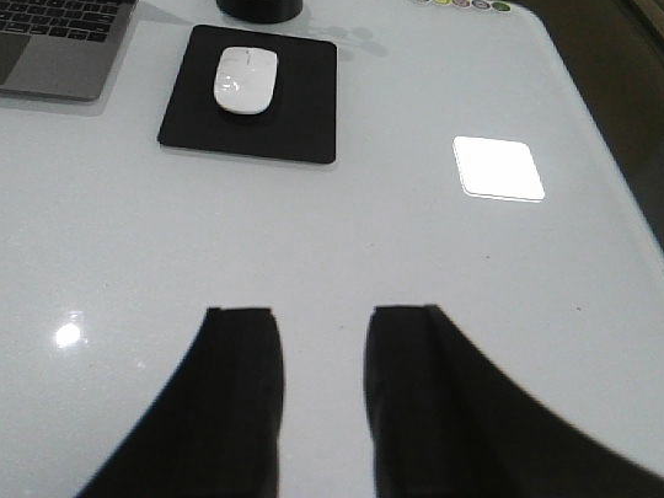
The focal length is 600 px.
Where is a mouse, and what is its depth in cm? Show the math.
Position in the image: (244, 85)
Edge pixels: (215, 74), (273, 85)
Size in the image = √((273 - 215)² + (85 - 74)²) = 59 px
Real size ≈ 5.8 cm
Depth = focal length × real size / size in the image = 600 × 5.8 / 59 = 59.0 cm
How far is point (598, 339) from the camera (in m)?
0.459
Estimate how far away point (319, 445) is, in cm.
37.6
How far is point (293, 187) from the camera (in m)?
0.529
